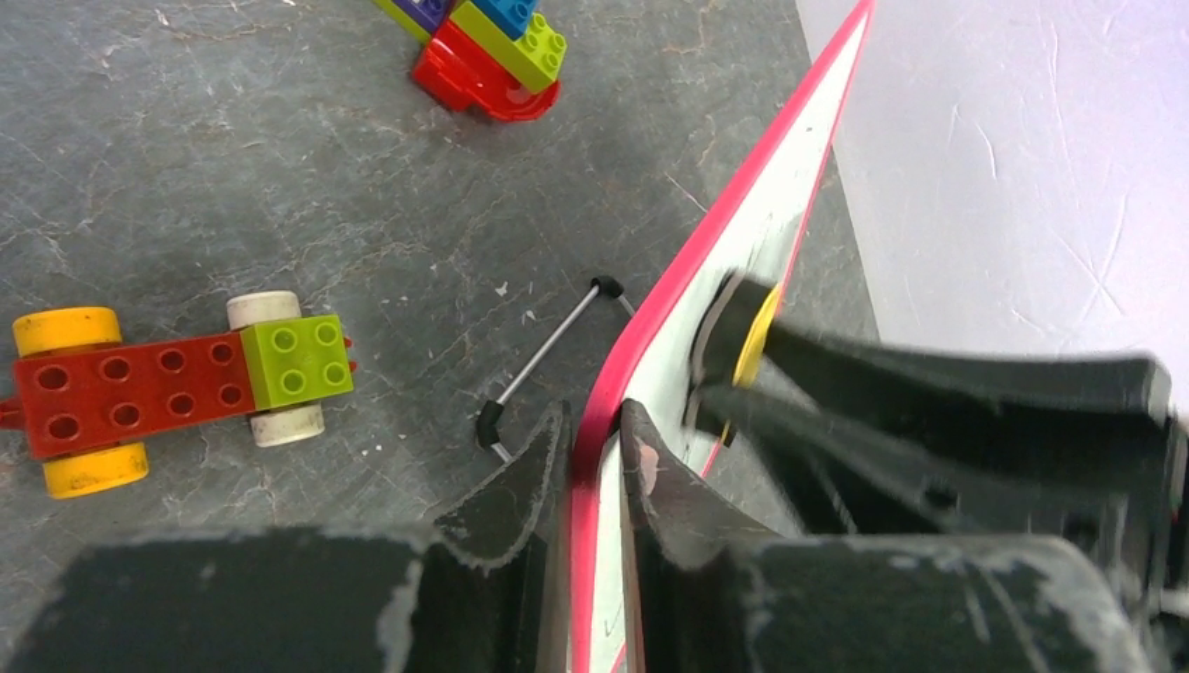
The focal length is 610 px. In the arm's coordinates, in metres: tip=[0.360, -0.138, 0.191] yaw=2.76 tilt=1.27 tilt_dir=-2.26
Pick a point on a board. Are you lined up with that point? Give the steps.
Board: at (654, 349)
Going straight down, the gripper lands at: (322, 454)
Error right in the picture ≈ 0.006 m
Error up in the picture ≈ 0.014 m
Picture right, in the arm's axes = (cos(yaw), sin(yaw)) = (cos(2.76), sin(2.76)) = (-0.928, 0.372)
Picture up, in the arm's axes = (-sin(yaw), cos(yaw)) = (-0.372, -0.928)
Move = error right · picture right + error up · picture up = 0.006 · (-0.928, 0.372) + 0.014 · (-0.372, -0.928) = (-0.011, -0.011) m
Goal = tip + move = (0.360, -0.138) + (-0.011, -0.011) = (0.349, -0.149) m
Distance to move = √((-0.011)² + (-0.011)²) = 0.016 m
Lined up (within 0.02 m)? 0.016 < 0.02, so yes
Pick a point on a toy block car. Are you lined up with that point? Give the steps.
Toy block car: at (110, 393)
Going straight down, the gripper lands at: (322, 454)
Error right in the picture ≈ -0.082 m
Error up in the picture ≈ 0.014 m
Picture right, in the arm's axes = (cos(yaw), sin(yaw)) = (cos(2.76), sin(2.76)) = (-0.928, 0.372)
Picture up, in the arm's axes = (-sin(yaw), cos(yaw)) = (-0.372, -0.928)
Move = error right · picture right + error up · picture up = -0.082 · (-0.928, 0.372) + 0.014 · (-0.372, -0.928) = (0.071, -0.043) m
Goal = tip + move = (0.360, -0.138) + (0.071, -0.043) = (0.431, -0.181) m
Distance to move = √(0.071² + (-0.043)²) = 0.083 m
Lined up (within 0.02 m)? 0.083 ≥ 0.02, so no
